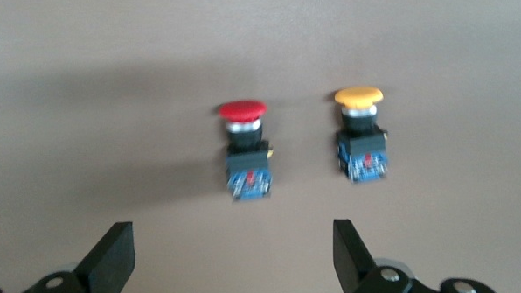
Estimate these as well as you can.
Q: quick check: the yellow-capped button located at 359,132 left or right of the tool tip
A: Right.
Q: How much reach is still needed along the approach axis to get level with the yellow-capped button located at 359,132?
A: 0.12 m.
